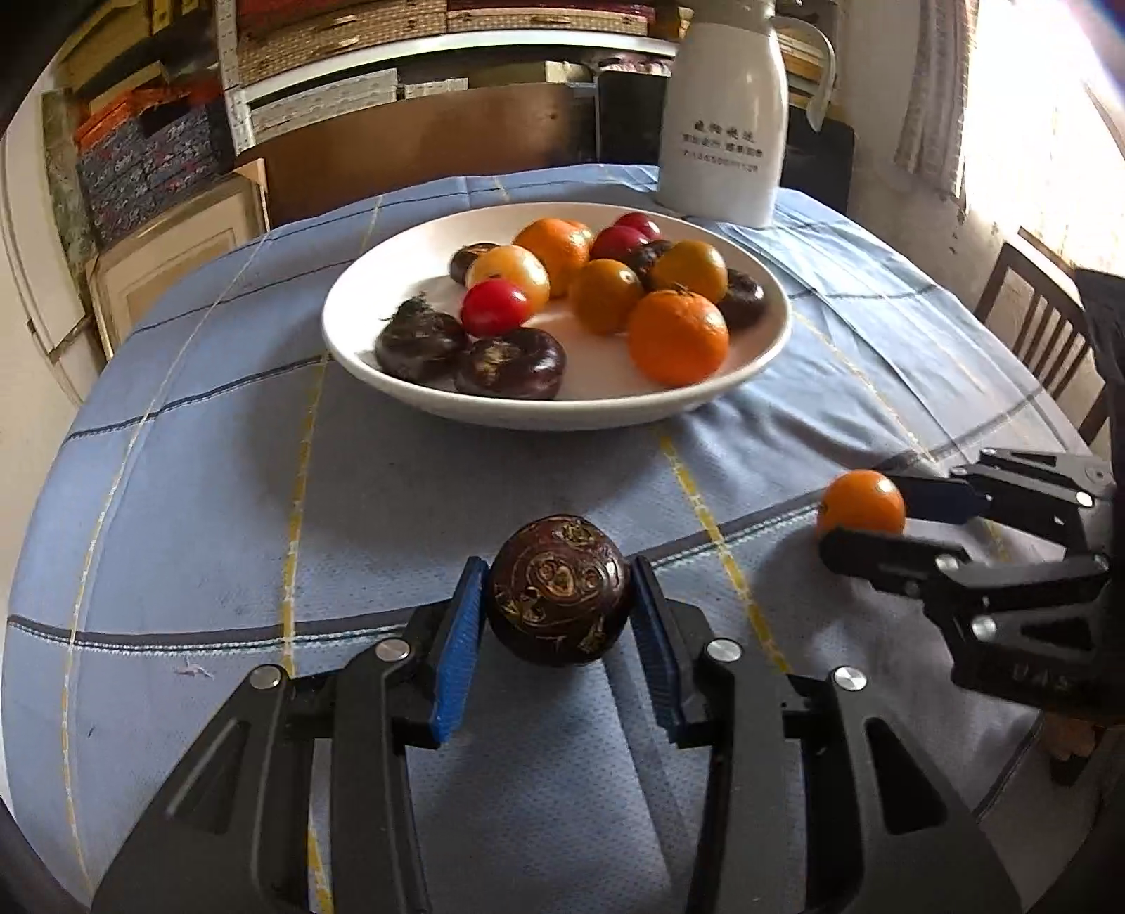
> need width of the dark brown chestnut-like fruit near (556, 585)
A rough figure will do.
4 cm
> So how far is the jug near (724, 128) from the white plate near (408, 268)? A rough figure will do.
33 cm
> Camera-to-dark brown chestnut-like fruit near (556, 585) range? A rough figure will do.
10 cm
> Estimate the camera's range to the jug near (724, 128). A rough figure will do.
30 cm
